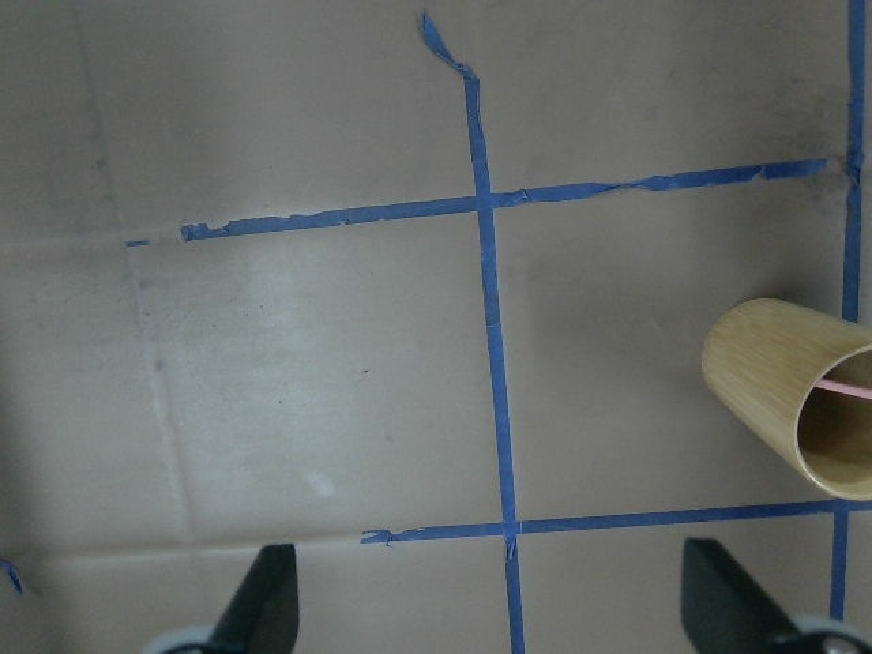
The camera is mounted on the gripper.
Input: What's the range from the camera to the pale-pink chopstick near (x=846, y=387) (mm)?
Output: 347 millimetres
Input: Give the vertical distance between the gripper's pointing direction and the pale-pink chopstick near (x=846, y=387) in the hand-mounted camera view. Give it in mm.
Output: 8 millimetres up
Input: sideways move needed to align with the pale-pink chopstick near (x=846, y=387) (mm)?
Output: 213 millimetres to the right
